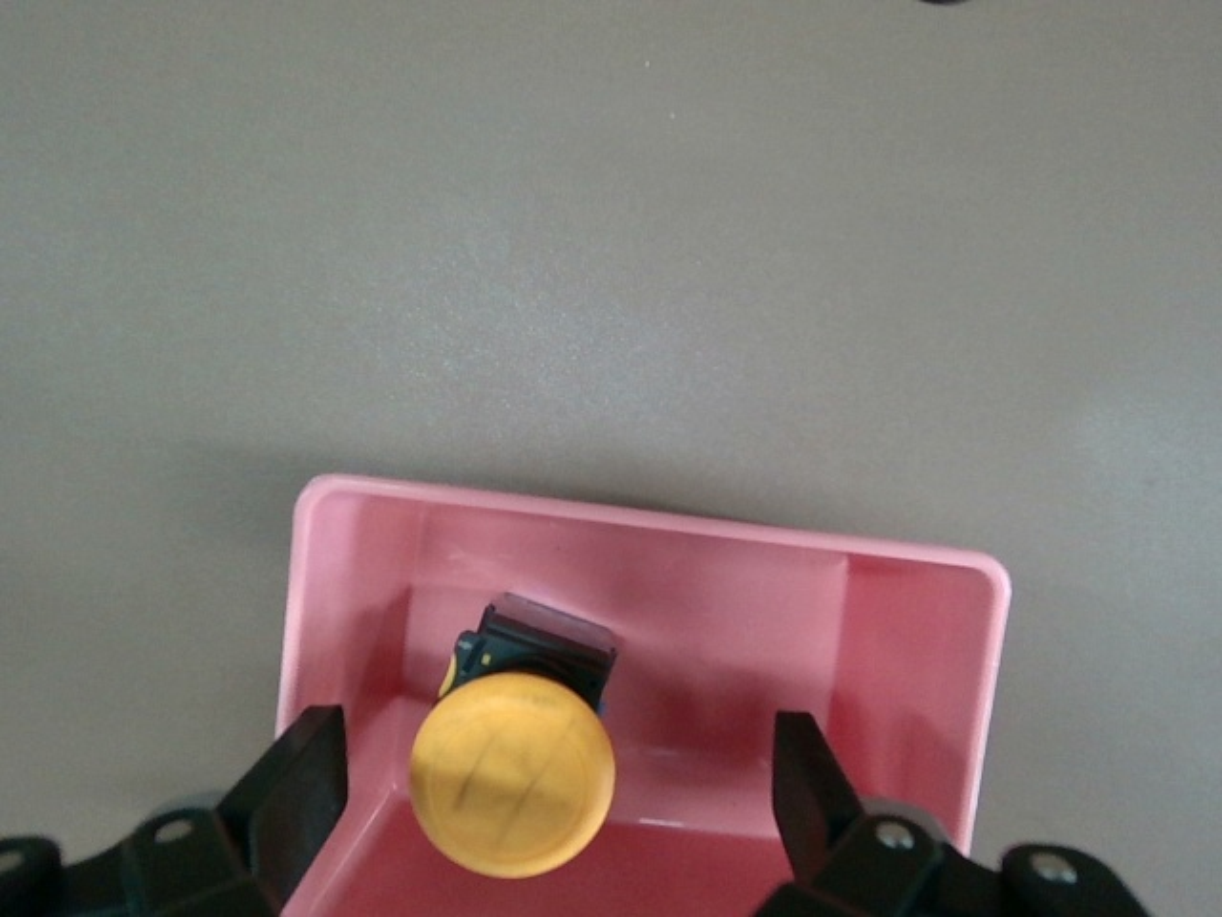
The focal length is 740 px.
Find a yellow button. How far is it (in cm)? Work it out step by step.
Position in the image: (510, 753)
Edge pixels: (512, 673), (512, 877)
Size in the image = 877 - 673 = 204 px
Physical size ~ 3.7 cm
Depth = focal length * physical size / size in the image = 740 * 3.7 / 204 = 13.4 cm
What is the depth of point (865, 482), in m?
0.217
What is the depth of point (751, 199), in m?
0.213
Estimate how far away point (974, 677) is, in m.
0.156
